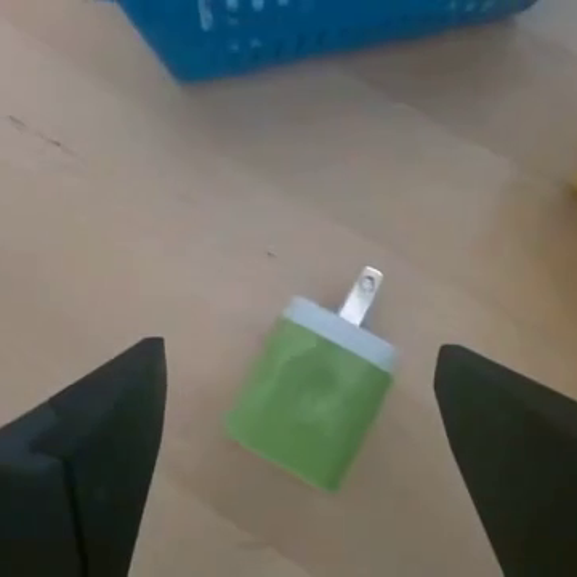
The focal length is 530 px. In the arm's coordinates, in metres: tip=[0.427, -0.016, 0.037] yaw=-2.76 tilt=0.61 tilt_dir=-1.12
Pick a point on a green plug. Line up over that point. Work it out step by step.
Green plug: at (316, 393)
Spot straight below the gripper: (313, 381)
Gap right in the image ~ 0.001 m
Gap up in the image ~ -0.004 m
Image right, in the arm's axes = (cos(yaw), sin(yaw)) = (cos(-2.76), sin(-2.76)) = (-0.928, -0.372)
Image up, in the arm's axes = (-sin(yaw), cos(yaw)) = (0.372, -0.928)
Move = gap right * image right + gap up * image up = 0.001 * (-0.928, -0.372) + (-0.004) * (0.372, -0.928) = (-0.002, 0.003) m
Target = tip + move = (0.427, -0.016) + (-0.002, 0.003) = (0.425, -0.013) m
Length of the move = sqrt((-0.002)**2 + 0.003**2) = 0.004 m
Lined up to begin with (within 0.02 m)? 0.004 < 0.02, so yes
